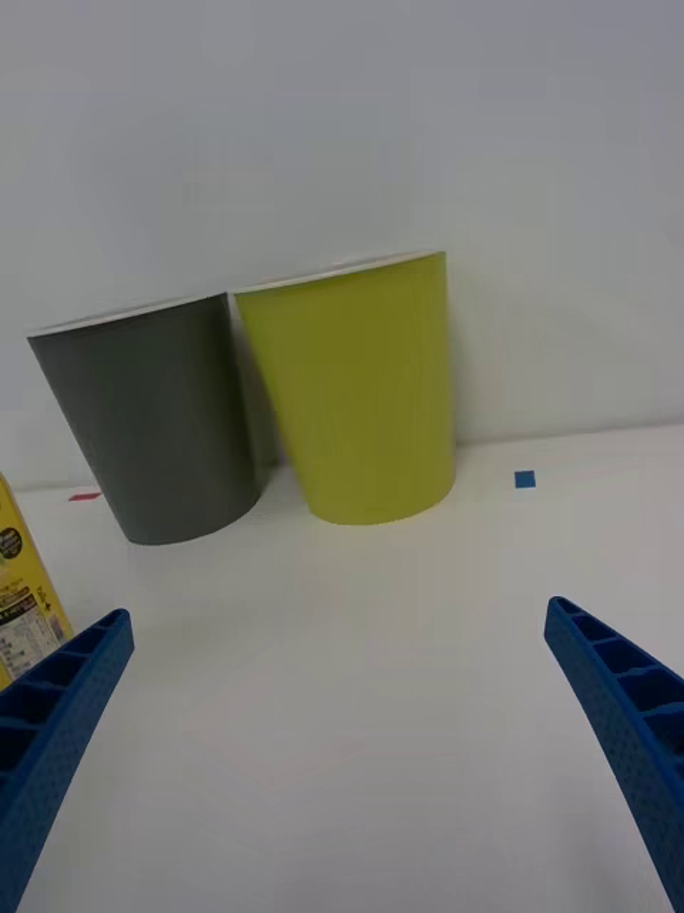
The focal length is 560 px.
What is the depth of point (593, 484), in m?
0.52
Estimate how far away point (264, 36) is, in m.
0.53
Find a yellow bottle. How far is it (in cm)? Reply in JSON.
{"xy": [23, 599], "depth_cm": 35.2}
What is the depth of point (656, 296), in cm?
56.8
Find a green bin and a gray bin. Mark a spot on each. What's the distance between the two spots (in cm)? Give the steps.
Green bin: pixel (365, 401), depth: about 48.5 cm
Gray bin: pixel (157, 428), depth: about 52.1 cm
Gap in the image plane: about 19.3 cm
Depth gap = 52.1 - 48.5 = 3.6 cm
Distance = sqrt(gap in the image plane^2 + depth gap^2) = sqrt(19.3^2 + 3.6^2) = 19.6 cm
